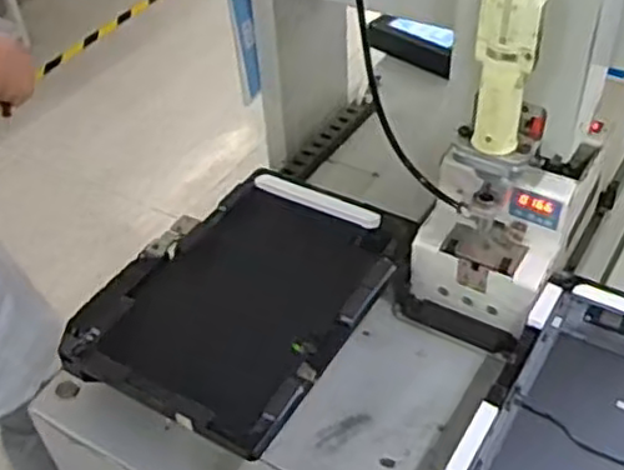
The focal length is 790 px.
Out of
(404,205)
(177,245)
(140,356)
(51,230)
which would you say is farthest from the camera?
(51,230)

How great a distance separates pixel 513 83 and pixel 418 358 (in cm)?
28.2

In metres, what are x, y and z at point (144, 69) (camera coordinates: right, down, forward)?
(-0.488, -0.479, 2.301)

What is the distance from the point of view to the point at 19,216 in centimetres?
170.6

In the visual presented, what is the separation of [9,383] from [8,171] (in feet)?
3.732

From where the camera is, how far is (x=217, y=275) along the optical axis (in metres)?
0.735

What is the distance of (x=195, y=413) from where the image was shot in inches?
24.34

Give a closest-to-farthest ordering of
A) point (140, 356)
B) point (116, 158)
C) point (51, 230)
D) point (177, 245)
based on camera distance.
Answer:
1. point (140, 356)
2. point (177, 245)
3. point (51, 230)
4. point (116, 158)

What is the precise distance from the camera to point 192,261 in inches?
29.12

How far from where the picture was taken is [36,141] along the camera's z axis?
2078mm

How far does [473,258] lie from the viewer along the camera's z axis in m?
0.703

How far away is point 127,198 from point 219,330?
1.191 metres

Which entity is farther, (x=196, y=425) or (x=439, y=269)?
(x=439, y=269)

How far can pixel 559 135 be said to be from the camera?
2.046 ft

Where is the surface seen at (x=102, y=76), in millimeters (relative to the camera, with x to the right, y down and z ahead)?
(-624, -469, 2359)

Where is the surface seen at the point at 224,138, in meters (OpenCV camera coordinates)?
(-0.225, -0.245, 2.014)

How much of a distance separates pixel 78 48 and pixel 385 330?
2.001 m

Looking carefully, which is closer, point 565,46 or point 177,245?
point 565,46

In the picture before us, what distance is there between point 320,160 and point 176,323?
35.5 centimetres

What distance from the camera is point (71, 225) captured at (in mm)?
1725

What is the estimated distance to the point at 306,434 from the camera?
0.688 meters

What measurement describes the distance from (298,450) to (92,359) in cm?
19.2

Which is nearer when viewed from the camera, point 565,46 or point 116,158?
point 565,46
